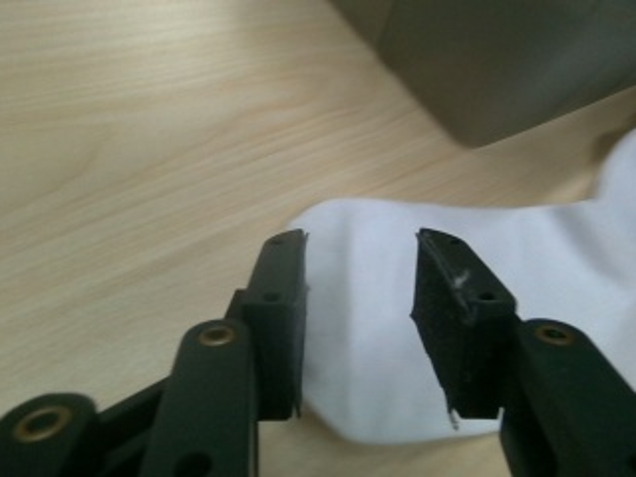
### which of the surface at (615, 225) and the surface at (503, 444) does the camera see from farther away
The surface at (615, 225).

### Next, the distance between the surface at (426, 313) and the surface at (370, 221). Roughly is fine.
Roughly 68 mm.

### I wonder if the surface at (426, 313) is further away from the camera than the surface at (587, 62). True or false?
False.

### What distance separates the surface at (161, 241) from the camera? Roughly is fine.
Roughly 139 mm.

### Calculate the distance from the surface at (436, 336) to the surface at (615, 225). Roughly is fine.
Roughly 157 mm.

